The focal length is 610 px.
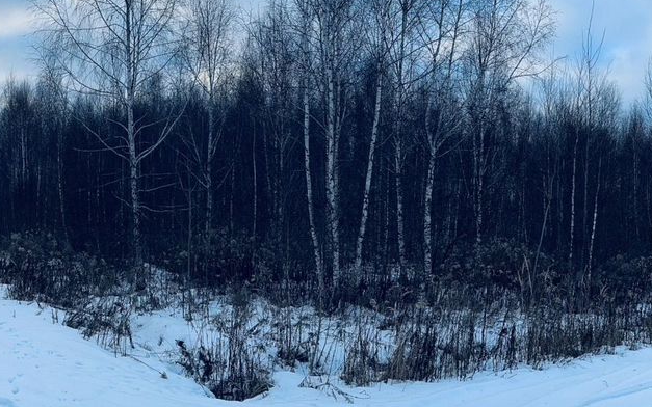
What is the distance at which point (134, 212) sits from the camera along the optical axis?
17.5 metres

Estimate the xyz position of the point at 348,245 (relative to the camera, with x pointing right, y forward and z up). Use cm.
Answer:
(77, 1934, -133)

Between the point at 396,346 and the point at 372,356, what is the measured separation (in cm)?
42

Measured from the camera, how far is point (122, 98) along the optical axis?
1797 centimetres

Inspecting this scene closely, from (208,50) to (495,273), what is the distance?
13.0 meters

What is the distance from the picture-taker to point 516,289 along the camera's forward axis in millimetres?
13735

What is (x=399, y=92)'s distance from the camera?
1503cm

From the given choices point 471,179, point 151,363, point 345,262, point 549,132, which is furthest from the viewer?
point 549,132

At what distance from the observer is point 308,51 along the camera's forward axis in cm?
1350

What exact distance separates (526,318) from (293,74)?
30.6 ft

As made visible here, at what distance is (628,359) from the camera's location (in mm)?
9443

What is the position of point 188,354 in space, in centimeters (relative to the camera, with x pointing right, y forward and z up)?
(-182, 846, -205)

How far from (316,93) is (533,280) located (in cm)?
791

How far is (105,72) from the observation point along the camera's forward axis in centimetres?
1805

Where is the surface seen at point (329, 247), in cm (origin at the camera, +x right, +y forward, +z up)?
(11, 1423, -103)

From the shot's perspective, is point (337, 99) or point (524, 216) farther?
point (524, 216)

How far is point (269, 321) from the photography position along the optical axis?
10674 mm

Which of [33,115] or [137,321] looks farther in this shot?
[33,115]

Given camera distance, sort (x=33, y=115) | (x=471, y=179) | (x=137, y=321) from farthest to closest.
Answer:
(x=33, y=115)
(x=471, y=179)
(x=137, y=321)

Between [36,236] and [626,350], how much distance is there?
17.9 m

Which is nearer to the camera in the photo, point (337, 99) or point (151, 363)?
point (151, 363)

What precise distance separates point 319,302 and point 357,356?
3.68 meters

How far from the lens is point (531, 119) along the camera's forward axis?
104 feet
